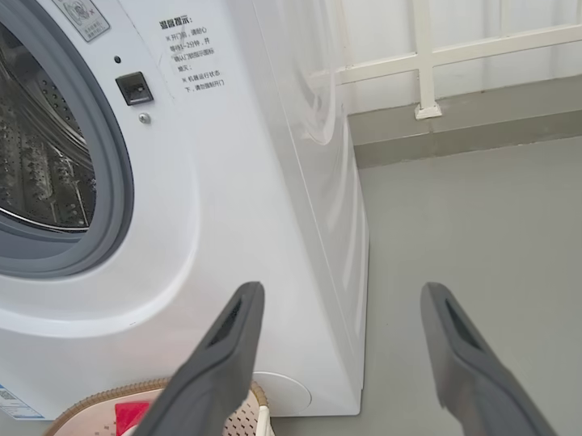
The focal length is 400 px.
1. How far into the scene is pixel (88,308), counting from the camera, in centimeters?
Close to 48.2 cm.
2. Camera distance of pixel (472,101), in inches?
About 46.8 in.
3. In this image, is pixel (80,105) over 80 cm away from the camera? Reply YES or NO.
NO
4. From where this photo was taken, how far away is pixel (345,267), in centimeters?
Around 52.7 cm.
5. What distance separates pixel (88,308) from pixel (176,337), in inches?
Straight line: 4.5 in.
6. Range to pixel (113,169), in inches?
14.3 in.
